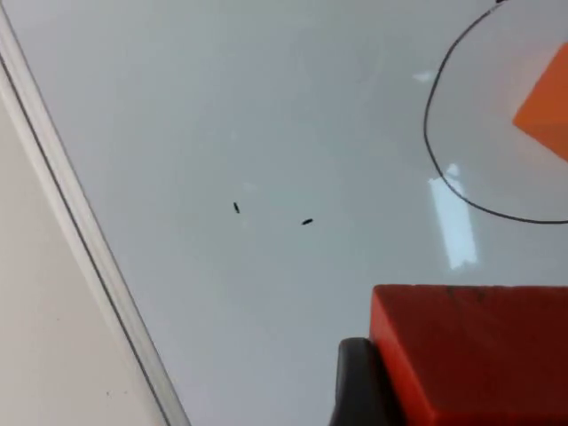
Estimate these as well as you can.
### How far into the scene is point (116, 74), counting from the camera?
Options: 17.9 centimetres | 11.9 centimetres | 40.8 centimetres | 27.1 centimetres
27.1 centimetres

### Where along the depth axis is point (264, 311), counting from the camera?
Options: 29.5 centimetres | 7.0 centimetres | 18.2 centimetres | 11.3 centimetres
29.5 centimetres

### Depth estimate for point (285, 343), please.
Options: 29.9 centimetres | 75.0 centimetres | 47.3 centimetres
29.9 centimetres

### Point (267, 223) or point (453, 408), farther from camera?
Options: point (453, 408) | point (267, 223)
point (267, 223)

